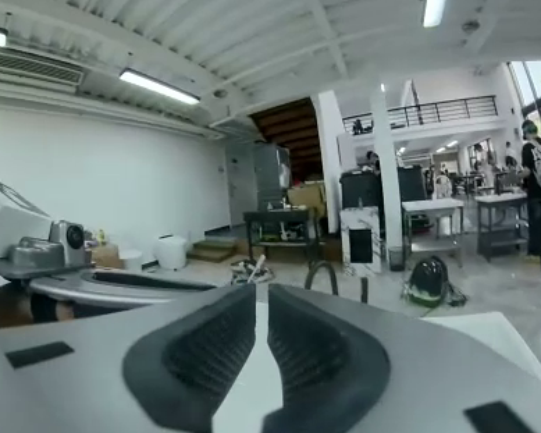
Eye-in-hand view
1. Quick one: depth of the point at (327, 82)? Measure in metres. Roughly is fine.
Approximately 2.6 m
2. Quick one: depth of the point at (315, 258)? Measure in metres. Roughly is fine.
Approximately 3.1 m
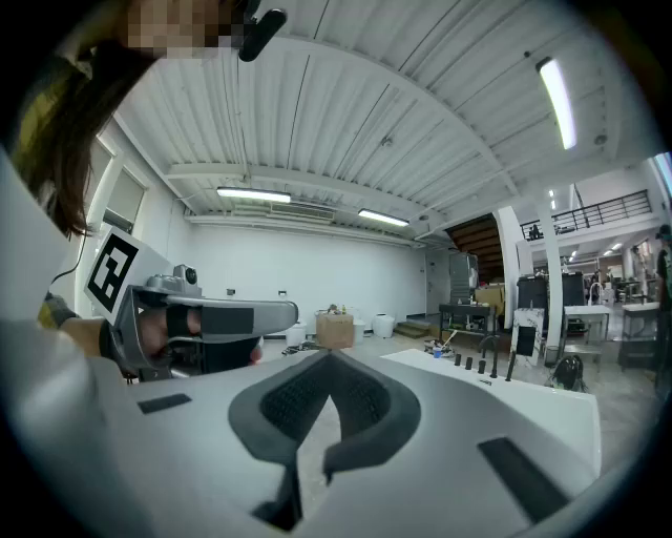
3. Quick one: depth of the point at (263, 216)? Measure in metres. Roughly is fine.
Approximately 2.9 m
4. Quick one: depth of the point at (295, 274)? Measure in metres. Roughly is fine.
Approximately 3.5 m
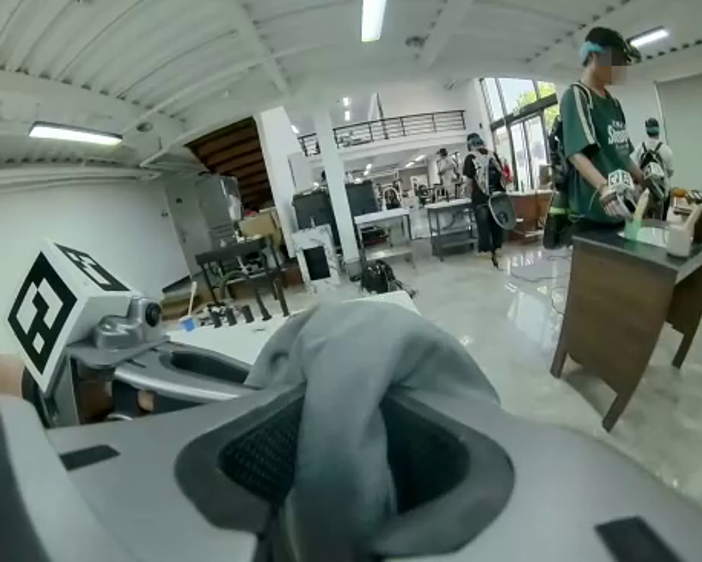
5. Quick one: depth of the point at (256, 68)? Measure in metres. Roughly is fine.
Approximately 1.9 m
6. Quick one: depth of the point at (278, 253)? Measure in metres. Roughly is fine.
Approximately 3.5 m
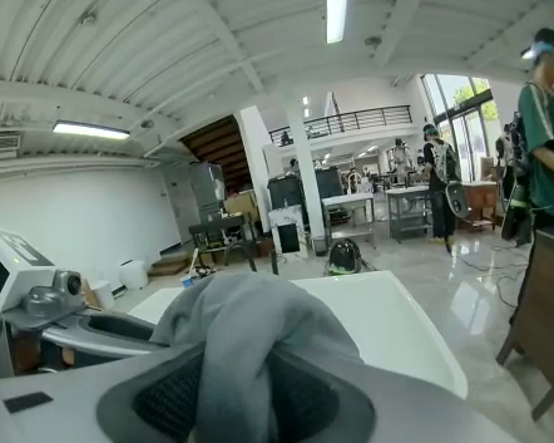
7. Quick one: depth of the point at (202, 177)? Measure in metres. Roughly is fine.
Approximately 3.5 m
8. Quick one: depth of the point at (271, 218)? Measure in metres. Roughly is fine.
Approximately 2.7 m
